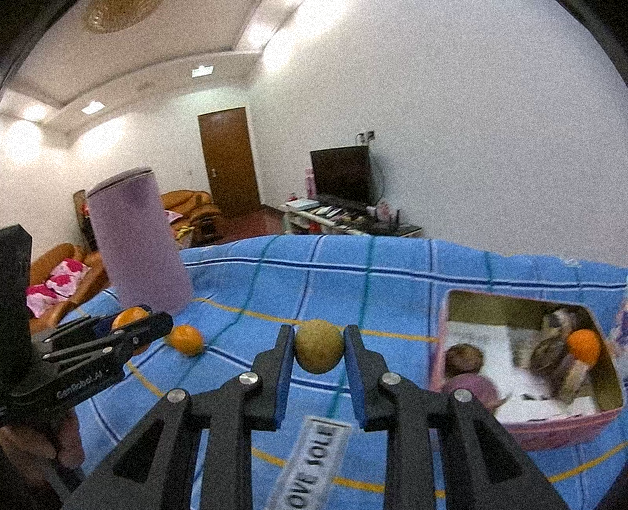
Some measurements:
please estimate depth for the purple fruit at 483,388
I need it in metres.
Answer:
0.12
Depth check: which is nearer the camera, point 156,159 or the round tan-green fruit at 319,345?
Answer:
round tan-green fruit at 319,345
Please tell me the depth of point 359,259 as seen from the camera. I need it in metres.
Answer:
0.31
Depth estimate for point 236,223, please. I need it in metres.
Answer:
3.91
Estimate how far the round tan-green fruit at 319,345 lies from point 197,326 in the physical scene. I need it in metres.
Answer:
0.25
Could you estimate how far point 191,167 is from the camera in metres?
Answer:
3.57
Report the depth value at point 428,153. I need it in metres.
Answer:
1.22
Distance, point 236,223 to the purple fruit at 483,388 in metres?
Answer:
4.18
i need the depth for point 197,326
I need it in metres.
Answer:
0.29
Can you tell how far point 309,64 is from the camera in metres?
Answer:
1.78
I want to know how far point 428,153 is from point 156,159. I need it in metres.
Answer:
4.19
